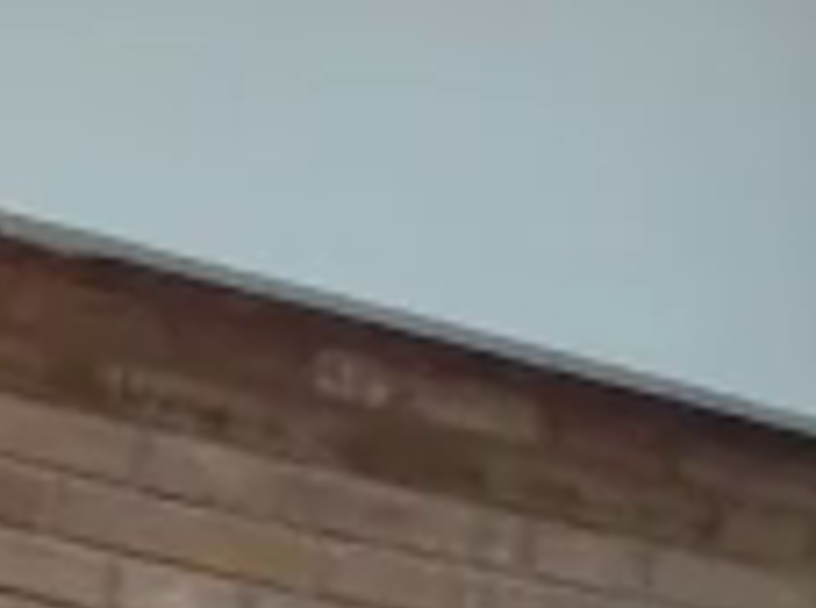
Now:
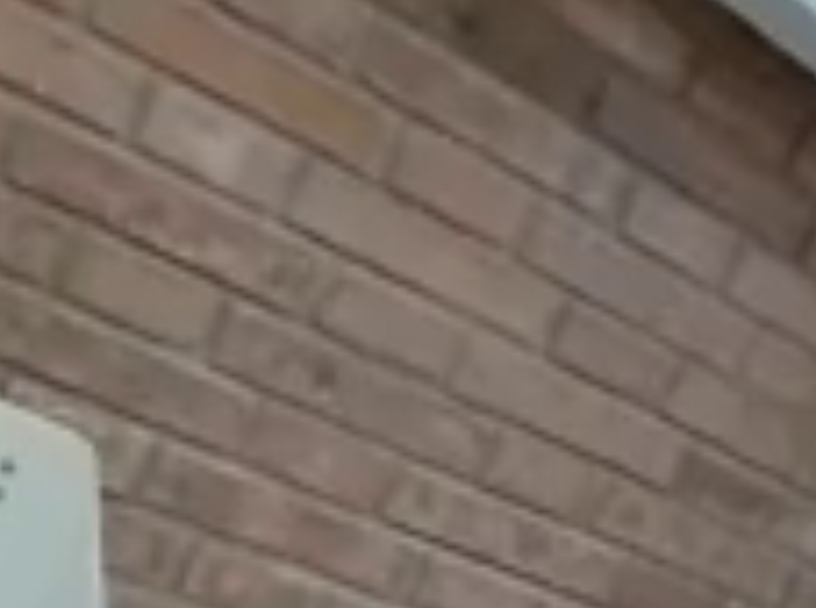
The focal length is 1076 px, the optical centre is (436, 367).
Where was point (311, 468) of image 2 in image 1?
out of view
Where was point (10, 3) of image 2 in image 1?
out of view
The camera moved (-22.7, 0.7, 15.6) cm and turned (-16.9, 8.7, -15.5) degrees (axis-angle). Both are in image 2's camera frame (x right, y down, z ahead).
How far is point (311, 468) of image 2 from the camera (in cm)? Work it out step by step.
Match in image 1: out of view, so can't triangulate
Estimated depth ~ 83.1 cm
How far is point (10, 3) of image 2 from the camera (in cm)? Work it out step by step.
Match in image 1: out of view, so can't triangulate
Estimated depth ~ 67.7 cm
